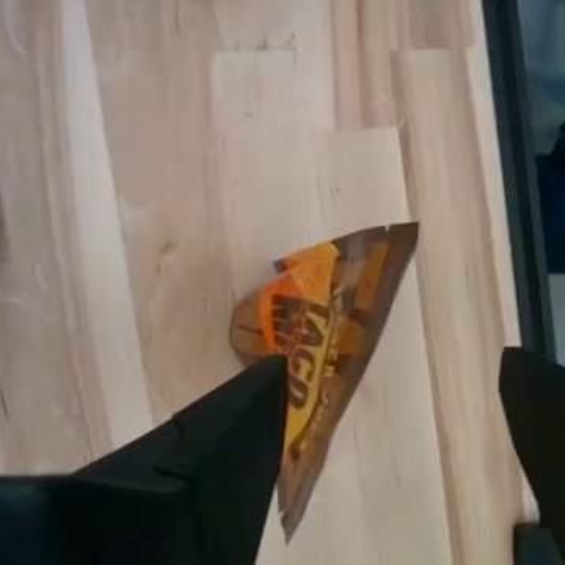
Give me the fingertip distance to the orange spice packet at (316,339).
Approximately 5.1 centimeters.

